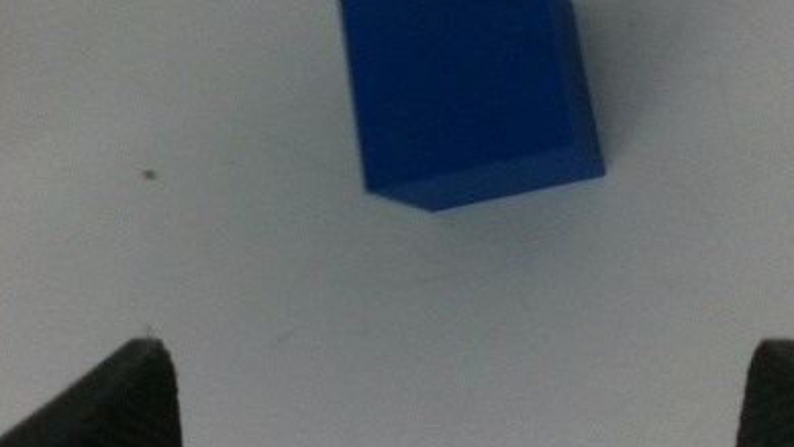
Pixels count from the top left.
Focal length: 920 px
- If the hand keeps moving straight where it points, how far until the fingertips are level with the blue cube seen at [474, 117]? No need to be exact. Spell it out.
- Ten centimetres.
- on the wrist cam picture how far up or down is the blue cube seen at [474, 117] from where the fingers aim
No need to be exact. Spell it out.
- Up one centimetre.
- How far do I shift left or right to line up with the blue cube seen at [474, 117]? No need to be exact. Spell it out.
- Right one centimetre.
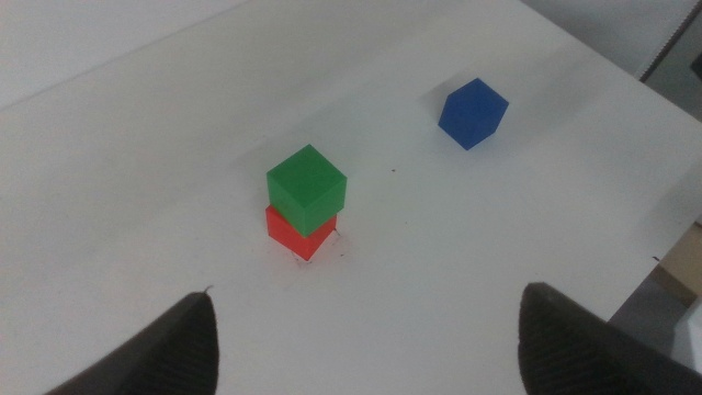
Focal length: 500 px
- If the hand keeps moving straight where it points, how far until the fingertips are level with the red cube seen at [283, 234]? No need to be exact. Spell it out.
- Thirty-three centimetres.
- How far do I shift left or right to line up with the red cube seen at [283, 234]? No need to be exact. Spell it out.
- Left seven centimetres.
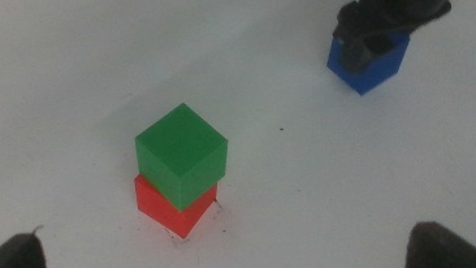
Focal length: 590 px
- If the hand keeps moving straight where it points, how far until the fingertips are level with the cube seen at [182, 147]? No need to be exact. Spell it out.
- Thirty centimetres.
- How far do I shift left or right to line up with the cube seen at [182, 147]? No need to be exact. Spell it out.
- Left two centimetres.
